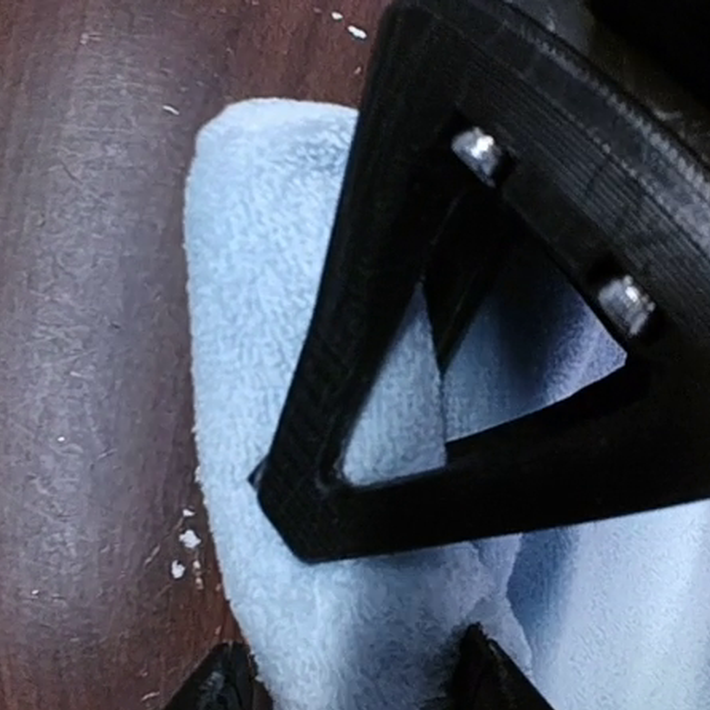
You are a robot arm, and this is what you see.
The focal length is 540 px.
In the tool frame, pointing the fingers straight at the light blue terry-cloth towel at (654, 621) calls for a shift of 8.2 cm right and 2.2 cm down.
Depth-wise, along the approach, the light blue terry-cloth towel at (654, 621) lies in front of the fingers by 2.2 cm.
